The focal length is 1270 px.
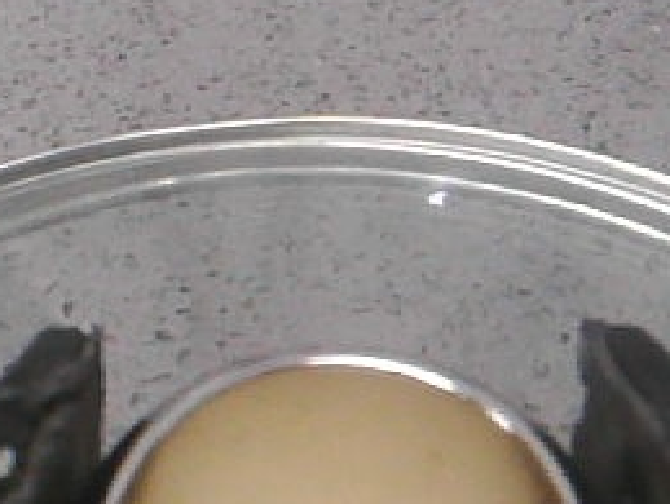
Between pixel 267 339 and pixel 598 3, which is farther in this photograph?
pixel 598 3

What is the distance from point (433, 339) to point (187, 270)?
0.142ft

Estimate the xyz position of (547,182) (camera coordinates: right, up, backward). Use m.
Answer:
(0.040, 0.013, -0.237)

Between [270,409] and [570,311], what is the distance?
112 millimetres

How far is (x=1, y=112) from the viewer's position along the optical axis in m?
0.247

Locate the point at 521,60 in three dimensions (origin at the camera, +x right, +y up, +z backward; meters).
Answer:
(0.039, 0.040, -0.266)

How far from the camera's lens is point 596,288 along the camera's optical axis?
0.217m

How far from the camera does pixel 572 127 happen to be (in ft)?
0.819

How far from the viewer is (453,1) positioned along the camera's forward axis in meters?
0.283

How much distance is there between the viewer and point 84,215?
22.6 cm

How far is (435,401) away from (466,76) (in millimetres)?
158

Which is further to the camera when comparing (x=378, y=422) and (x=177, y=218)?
(x=177, y=218)

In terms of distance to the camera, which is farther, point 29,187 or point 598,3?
point 598,3

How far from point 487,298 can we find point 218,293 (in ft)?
0.147

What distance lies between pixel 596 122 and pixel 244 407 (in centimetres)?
15.7

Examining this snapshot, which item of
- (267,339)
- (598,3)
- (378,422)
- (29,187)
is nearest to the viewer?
(378,422)

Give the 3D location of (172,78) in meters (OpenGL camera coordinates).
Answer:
(-0.033, 0.035, -0.257)

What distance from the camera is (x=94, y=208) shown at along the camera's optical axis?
227mm

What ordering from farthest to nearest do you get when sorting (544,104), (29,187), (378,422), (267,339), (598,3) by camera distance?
(598,3) > (544,104) > (29,187) > (267,339) > (378,422)

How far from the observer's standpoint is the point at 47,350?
4.33 inches

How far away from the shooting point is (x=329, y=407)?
0.111m

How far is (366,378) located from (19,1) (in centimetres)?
19.0

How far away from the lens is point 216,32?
0.270 m
